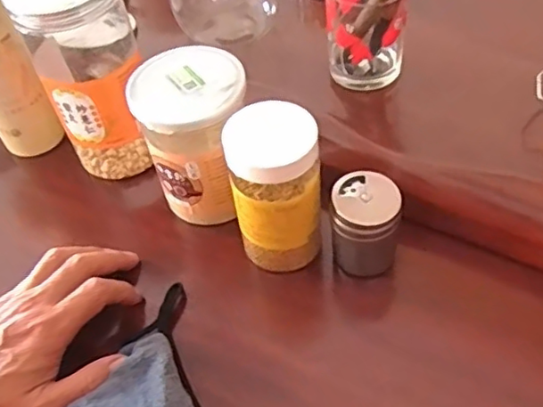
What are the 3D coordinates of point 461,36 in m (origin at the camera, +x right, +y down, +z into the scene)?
(0.168, -0.147, 0.544)

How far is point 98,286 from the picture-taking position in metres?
0.403

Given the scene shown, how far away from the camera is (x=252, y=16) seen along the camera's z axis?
1.913 ft

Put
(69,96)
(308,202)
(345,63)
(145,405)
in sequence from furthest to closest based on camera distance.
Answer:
(345,63), (69,96), (308,202), (145,405)

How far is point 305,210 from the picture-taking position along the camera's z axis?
40.7cm

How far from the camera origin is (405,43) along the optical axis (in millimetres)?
519

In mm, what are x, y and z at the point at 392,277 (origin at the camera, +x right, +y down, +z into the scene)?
(91, 56, 450)

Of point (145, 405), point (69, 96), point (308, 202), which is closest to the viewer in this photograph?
point (145, 405)

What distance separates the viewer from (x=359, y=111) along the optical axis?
1.771ft

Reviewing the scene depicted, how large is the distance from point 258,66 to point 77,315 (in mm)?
294

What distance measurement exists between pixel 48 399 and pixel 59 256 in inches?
4.10

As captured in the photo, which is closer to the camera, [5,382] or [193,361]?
[5,382]

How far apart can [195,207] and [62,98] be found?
126 mm

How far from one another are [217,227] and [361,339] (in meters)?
0.146

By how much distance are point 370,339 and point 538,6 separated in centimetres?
36.8

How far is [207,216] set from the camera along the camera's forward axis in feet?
1.571

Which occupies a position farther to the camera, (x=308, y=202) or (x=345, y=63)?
(x=345, y=63)

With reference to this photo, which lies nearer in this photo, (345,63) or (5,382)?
(5,382)

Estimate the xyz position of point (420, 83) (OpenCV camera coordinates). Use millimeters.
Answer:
(124, -99, 510)

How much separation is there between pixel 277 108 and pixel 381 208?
0.095m

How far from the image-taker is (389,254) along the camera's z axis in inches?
17.88

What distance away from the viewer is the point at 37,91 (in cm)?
50.8

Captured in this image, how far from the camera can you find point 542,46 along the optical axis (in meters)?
0.564
